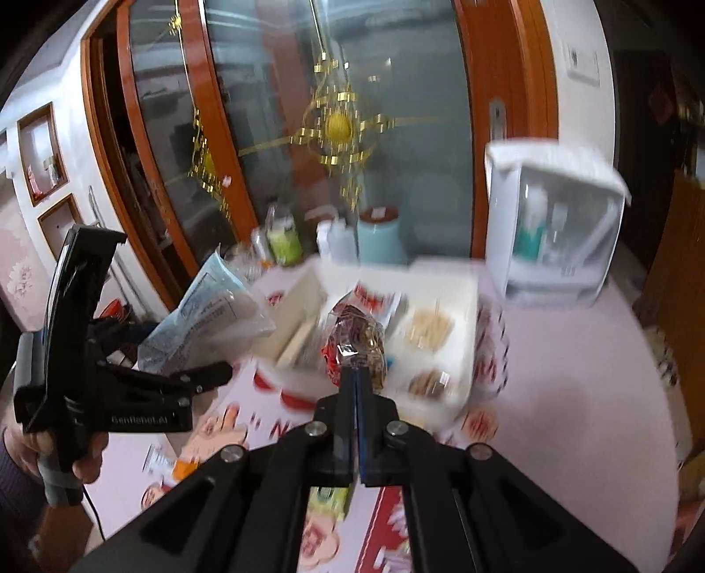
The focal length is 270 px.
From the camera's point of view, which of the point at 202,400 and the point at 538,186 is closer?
the point at 202,400

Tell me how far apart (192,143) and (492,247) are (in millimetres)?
912

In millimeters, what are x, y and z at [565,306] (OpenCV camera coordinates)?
(433, 7, 424)

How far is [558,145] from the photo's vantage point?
28.8 centimetres

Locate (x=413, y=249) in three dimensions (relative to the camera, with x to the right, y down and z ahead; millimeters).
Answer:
(155, -140, 682)

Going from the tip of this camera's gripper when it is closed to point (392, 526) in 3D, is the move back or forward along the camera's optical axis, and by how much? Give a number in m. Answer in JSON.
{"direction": "forward", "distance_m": 0.101}

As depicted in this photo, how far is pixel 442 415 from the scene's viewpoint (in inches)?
10.91

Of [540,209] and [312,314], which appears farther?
[312,314]

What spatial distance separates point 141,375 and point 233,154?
67.8cm

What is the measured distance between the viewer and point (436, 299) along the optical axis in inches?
18.42

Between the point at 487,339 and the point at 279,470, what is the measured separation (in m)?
0.435

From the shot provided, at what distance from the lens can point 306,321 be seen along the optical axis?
0.512 meters

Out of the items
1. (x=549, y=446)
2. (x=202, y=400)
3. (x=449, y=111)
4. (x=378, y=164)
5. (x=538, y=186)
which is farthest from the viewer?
(x=378, y=164)

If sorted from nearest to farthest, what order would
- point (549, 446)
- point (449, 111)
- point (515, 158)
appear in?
point (549, 446) → point (515, 158) → point (449, 111)

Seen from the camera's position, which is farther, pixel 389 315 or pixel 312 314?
pixel 312 314

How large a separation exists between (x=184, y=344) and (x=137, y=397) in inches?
3.13

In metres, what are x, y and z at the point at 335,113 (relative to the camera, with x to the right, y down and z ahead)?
(-0.041, -0.421, 0.492)

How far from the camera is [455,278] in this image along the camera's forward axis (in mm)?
427

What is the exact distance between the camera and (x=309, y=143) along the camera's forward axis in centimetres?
55.6

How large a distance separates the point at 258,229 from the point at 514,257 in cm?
60.2

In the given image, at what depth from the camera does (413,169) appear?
54.4 centimetres

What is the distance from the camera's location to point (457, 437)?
1.001 ft

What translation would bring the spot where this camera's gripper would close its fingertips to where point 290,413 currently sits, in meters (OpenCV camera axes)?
(-0.096, 0.129, 0.246)

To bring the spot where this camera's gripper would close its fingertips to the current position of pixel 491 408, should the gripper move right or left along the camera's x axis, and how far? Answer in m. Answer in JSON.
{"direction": "right", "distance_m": 0.194}

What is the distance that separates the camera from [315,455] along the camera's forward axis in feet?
0.245

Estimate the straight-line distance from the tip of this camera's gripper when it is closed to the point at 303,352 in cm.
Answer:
30.1

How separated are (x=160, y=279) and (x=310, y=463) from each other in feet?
4.797
